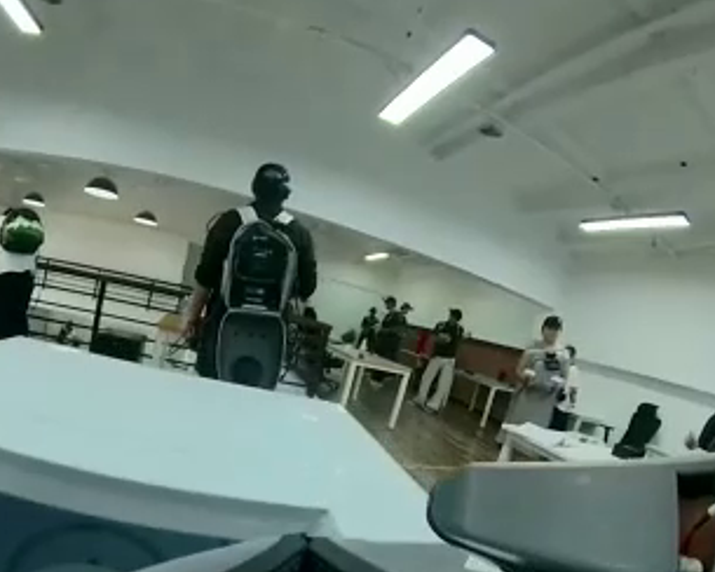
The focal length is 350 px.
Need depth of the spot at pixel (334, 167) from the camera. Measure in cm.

Its depth is about 402.2 centimeters.

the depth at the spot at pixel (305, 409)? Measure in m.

I'd estimate 0.379 meters.

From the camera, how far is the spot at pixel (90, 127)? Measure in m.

Depth: 3.019 meters.

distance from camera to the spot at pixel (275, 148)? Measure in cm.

I'd say 377.2 centimeters.

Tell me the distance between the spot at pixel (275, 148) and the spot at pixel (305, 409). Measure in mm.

It comes to 3852 millimeters.

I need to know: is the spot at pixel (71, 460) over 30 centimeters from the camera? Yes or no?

no

